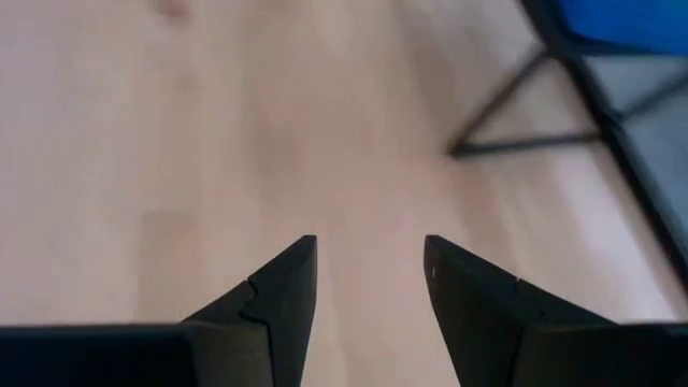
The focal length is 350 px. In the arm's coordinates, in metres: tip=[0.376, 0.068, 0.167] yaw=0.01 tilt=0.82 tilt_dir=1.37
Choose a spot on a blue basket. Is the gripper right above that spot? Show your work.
Blue basket: at (641, 23)
Going straight down, the gripper lands at: (305, 312)
Gap right in the picture ≈ 0.192 m
Gap up in the picture ≈ 0.167 m
Picture right, in the arm's axes = (cos(yaw), sin(yaw)) = (cos(0.01), sin(0.01)) = (1.000, 0.010)
Picture up, in the arm's axes = (-sin(yaw), cos(yaw)) = (-0.010, 1.000)
Move = gap right × picture right + gap up × picture up = 0.192 × (1.000, 0.010) + 0.167 × (-0.010, 1.000) = (0.190, 0.169) m
Target = tip + move = (0.376, 0.068) + (0.190, 0.169) = (0.566, 0.237) m
Length of the move = √(0.190² + 0.169²) = 0.254 m
Lined up (within 0.02 m)? 0.254 ≥ 0.02, so no
